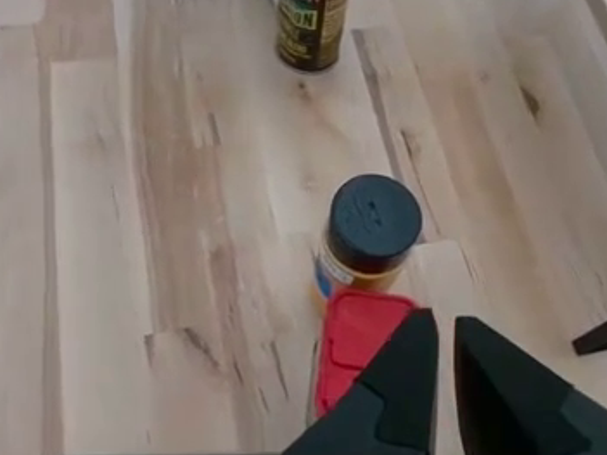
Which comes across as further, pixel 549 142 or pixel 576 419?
pixel 549 142

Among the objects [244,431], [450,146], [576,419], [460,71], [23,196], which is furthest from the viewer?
[460,71]

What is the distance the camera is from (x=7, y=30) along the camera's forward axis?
17.25 inches

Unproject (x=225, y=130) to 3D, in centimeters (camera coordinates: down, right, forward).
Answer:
(-6.9, -5.3, 41.4)

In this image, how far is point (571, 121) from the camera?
0.443m

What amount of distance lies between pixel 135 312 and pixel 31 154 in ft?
0.425

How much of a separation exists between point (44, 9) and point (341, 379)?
0.361 meters

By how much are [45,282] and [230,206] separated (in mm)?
117

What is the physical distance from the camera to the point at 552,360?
1.160 ft

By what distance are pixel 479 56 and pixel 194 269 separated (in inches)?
11.61

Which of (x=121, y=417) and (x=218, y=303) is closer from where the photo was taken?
(x=121, y=417)

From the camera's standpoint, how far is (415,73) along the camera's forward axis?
1.481 ft

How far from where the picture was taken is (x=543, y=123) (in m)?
0.439

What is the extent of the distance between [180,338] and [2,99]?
20.8 cm

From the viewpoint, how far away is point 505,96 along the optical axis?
0.449 meters

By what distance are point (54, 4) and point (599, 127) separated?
0.437m

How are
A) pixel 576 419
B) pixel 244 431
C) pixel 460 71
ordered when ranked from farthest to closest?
1. pixel 460 71
2. pixel 244 431
3. pixel 576 419

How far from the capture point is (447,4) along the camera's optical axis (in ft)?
1.605

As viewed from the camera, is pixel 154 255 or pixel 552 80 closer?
pixel 154 255

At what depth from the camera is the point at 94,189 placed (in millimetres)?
387

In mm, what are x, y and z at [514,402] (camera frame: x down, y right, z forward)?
(22, 26, 67)

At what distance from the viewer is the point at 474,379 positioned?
8.2cm

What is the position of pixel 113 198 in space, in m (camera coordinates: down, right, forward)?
(-0.019, -0.120, 0.386)
